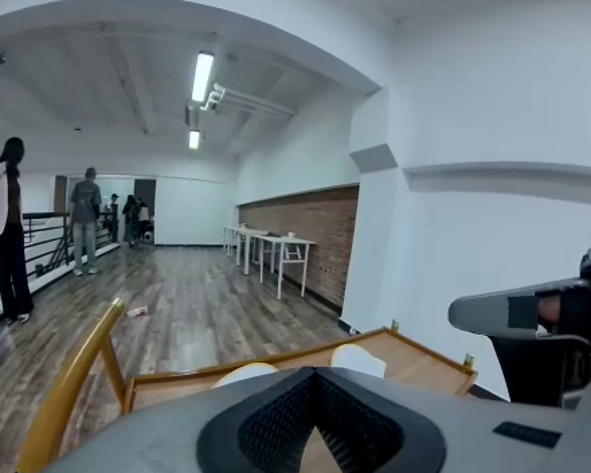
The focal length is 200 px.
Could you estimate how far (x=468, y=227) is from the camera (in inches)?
43.14

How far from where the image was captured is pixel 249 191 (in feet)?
15.928

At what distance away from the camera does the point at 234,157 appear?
581.7 cm

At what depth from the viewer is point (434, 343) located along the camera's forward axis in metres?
1.166

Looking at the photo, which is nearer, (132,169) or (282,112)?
(282,112)

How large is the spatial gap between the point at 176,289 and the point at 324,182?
229.1 centimetres

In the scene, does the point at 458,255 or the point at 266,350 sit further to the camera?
the point at 266,350

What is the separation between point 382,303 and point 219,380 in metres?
1.474

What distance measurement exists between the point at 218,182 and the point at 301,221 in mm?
3779

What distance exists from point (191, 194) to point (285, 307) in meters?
4.633

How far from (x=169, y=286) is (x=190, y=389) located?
270.6 centimetres

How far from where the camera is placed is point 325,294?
2.361 m

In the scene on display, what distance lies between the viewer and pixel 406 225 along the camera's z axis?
1504 millimetres

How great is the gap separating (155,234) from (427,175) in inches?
236.68

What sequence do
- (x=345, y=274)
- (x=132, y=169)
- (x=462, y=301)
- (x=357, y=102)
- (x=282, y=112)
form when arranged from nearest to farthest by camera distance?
(x=462, y=301) < (x=357, y=102) < (x=345, y=274) < (x=282, y=112) < (x=132, y=169)

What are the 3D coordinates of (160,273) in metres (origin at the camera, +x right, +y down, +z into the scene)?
(-2.222, 0.538, 3.007)

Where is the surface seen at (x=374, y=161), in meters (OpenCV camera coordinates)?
(0.622, -0.619, 1.569)

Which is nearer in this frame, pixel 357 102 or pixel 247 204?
pixel 357 102

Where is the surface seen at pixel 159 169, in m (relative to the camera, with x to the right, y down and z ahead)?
(-3.675, -1.893, 5.032)

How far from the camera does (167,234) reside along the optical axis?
5.156 m

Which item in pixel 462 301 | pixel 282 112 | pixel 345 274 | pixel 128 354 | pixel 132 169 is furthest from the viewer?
pixel 132 169

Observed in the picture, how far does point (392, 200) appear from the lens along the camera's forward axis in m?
1.456

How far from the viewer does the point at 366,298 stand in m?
1.596
